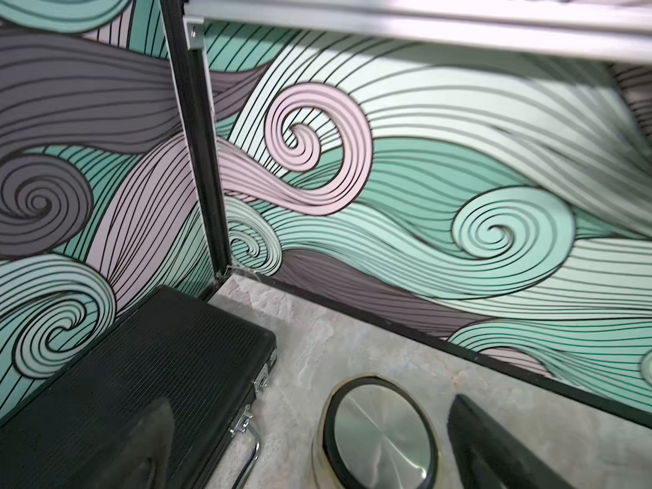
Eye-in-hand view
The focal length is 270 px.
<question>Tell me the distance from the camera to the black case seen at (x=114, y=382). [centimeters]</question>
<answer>29.4</answer>
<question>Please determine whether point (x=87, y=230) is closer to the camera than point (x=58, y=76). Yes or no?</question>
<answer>no</answer>
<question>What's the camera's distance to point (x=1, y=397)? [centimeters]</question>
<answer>25.8</answer>
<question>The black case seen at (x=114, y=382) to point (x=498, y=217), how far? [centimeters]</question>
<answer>49.9</answer>
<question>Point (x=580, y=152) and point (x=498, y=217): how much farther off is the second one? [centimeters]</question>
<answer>5.9</answer>
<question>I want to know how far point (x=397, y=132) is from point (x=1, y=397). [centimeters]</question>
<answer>51.4</answer>
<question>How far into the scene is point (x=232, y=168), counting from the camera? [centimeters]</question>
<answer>45.5</answer>
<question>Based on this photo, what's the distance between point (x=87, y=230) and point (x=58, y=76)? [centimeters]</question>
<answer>14.7</answer>
